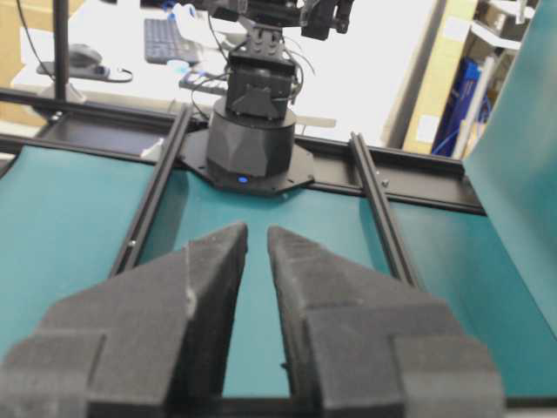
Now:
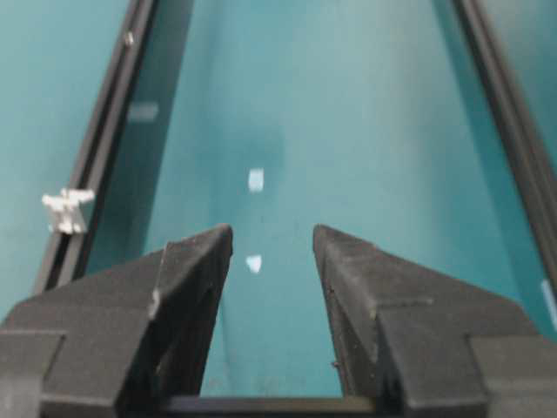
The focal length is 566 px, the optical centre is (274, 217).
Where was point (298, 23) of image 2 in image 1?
[255, 241]
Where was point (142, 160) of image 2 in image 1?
hidden
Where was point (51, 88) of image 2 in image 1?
[59, 274]
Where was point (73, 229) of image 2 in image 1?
hidden
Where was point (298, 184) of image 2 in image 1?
[249, 359]
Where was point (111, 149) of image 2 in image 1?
hidden
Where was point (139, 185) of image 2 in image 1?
hidden
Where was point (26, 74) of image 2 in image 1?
[40, 262]
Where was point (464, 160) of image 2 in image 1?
hidden
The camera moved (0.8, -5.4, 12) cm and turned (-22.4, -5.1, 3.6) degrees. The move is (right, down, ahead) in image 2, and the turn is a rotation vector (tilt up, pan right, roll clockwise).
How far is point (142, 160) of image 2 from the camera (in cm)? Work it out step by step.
Match in image 1: hidden, so can't triangulate
Depth: about 41.5 cm
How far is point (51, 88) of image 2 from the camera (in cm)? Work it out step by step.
Match in image 1: (59, 274)
Lens distortion: small
Corrected for the turn = (59, 274) rotated by (22.4, 5.1, -3.6) degrees = (106, 62)
Shift in x = 106 - 51 = 55 px
Pixels from centre = 106 - 274 = -168 px
Depth = (focal length * move right - pixels from centre * move ahead) / shift = (566 * 0.8 - (-168) * 12) / 55 = (452.8 - (-2016)) / 55 = 2468.8 / 55 = 44.9 cm
